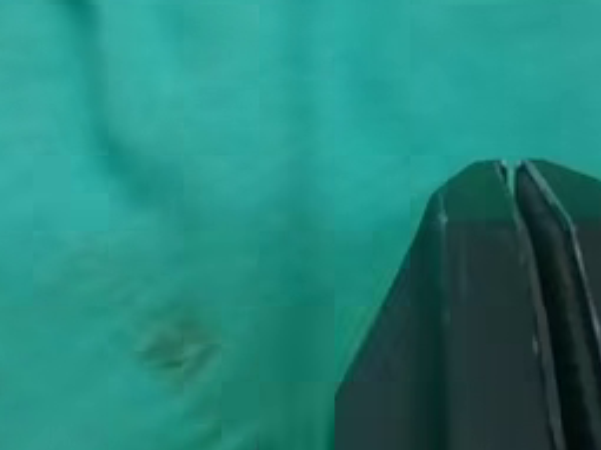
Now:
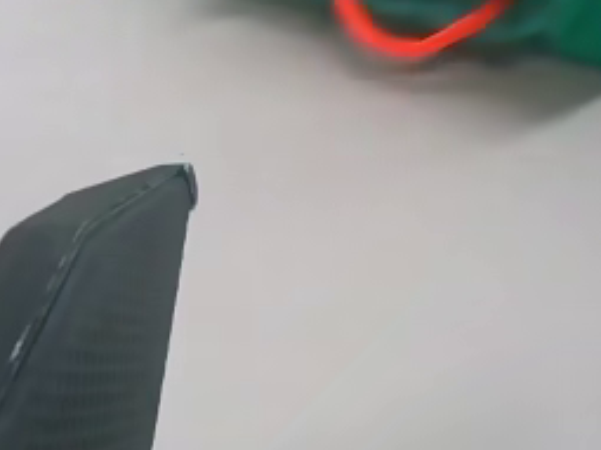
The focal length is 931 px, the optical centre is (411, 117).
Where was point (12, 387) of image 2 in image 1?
on the gripper
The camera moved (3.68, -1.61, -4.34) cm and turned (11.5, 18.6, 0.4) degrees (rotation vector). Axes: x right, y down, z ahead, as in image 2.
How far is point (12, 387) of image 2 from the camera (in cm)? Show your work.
Match in image 1: it moves with the camera, so can't triangulate
Estimated depth: about 6.0 cm
